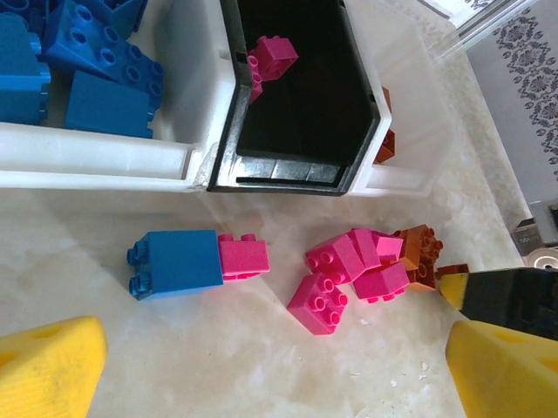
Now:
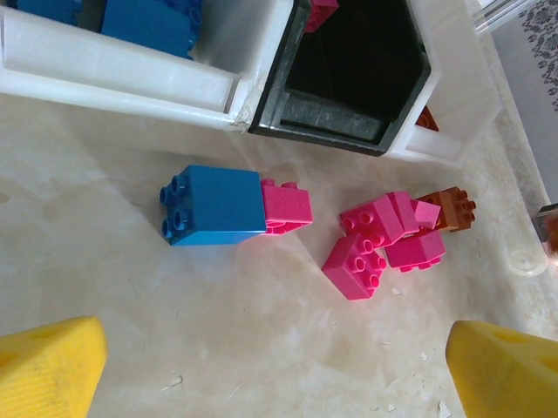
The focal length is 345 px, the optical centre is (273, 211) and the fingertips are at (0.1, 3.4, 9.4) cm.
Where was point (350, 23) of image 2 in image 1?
[310, 72]
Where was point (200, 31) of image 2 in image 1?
[162, 99]
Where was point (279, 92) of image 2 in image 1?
[232, 156]
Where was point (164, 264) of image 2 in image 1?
[131, 318]
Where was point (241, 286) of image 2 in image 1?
[206, 332]
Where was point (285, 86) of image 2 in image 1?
[237, 150]
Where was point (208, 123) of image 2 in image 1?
[168, 188]
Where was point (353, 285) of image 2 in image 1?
[316, 323]
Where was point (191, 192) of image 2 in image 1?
[149, 257]
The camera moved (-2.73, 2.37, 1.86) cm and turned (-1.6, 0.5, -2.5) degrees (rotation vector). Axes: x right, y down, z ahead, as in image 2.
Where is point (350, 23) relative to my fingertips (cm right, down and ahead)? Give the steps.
Match in image 1: (310, 72)
Lens distortion: small
With the camera's turn undone = (310, 72) rotated by (1.6, -0.5, 2.5) degrees = (314, 63)
Disparity in y = 63 − 23 = 40 px
Pixels from centre = 63 − 211 = -148 px
Depth = (focal length × move down − pixels from centre × move ahead) / disparity = (345 × 2.37 − (-148) × 1.86) / 40 = (817.65 − (-275.28)) / 40 = 1092.93 / 40 = 27.3 cm
Right of the camera ≈ 6.2 cm
Down from the camera ≈ -15.1 cm
From the fingertips = (right, down, depth) − fingertips = (6.2, -15.1, 27.3) − (0.1, 3.4, 9.4) = (6.1, -18.5, 17.9) cm
Would the fingertips close on that exact spot? no
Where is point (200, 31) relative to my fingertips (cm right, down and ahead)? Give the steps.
Match in image 1: (162, 99)
Lens distortion: small
With the camera's turn undone = (162, 99) rotated by (1.6, -0.5, 2.5) degrees = (163, 83)
Disparity in y = 83 − 31 = 52 px
Pixels from centre = 83 − 211 = -128 px
Depth = (focal length × move down − pixels from centre × move ahead) / disparity = (345 × 2.37 − (-128) × 1.86) / 52 = (817.65 − (-238.08)) / 52 = 1055.73 / 52 = 20.3 cm
Right of the camera ≈ -4.3 cm
Down from the camera ≈ -10.7 cm
From the fingertips = (right, down, depth) − fingertips = (-4.3, -10.7, 20.3) − (0.1, 3.4, 9.4) = (-4.4, -14.1, 10.9) cm
Would the fingertips close on that exact spot? no
